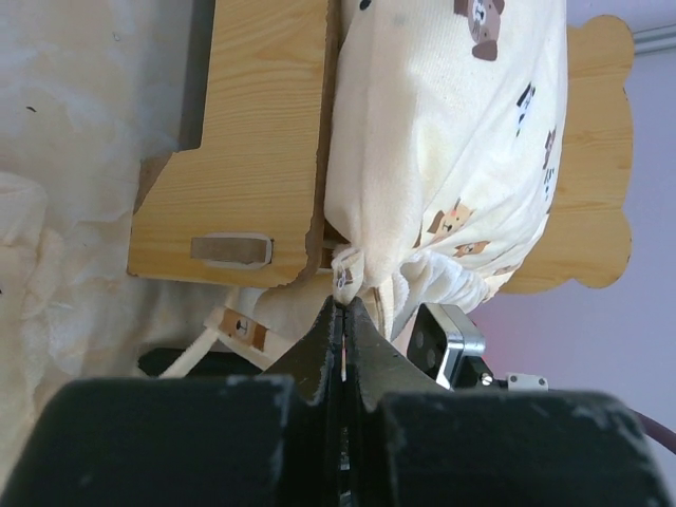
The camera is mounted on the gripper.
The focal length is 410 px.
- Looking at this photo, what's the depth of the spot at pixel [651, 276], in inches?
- The depth is 25.9 inches.
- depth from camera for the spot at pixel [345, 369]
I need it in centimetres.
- That's 8.9 centimetres.
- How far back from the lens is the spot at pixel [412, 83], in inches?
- Roughly 5.6 inches from the viewpoint.
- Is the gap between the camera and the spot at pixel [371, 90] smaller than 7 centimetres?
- no
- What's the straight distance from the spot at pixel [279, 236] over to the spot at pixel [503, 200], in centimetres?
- About 14.4 centimetres.
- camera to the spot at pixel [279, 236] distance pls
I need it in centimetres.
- 16.2 centimetres, roughly.
